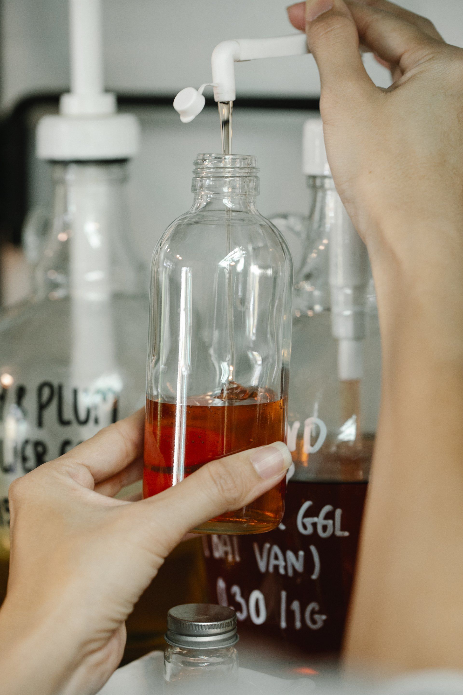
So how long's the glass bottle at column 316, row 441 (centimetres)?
28.2cm
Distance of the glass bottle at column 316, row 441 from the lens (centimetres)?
60.0cm
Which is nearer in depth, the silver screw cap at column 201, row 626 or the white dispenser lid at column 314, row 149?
The silver screw cap
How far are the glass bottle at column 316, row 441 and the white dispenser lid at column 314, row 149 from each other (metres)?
0.162m
